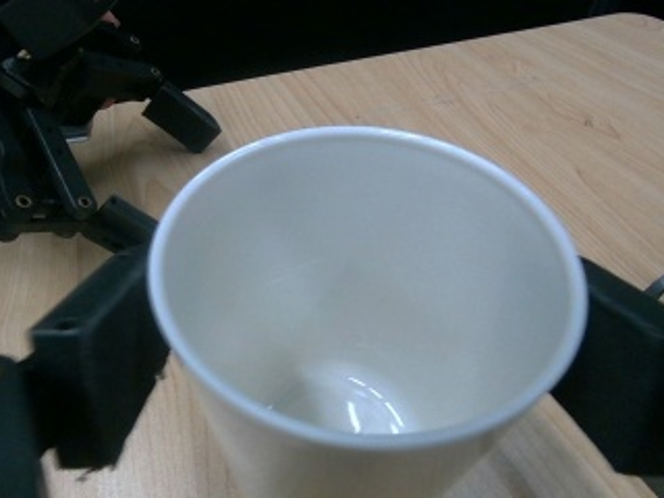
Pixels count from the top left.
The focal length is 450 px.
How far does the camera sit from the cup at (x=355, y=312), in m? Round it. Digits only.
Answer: 0.13
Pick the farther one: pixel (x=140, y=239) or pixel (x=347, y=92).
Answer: pixel (x=347, y=92)
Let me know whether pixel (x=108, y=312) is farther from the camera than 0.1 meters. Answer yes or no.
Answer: No
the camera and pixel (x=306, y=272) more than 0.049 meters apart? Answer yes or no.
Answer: Yes
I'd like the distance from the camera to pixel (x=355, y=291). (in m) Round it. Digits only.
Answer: 0.12
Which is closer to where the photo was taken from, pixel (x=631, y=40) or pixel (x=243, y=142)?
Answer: pixel (x=243, y=142)
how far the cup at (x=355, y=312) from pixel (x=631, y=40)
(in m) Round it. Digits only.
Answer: 0.42
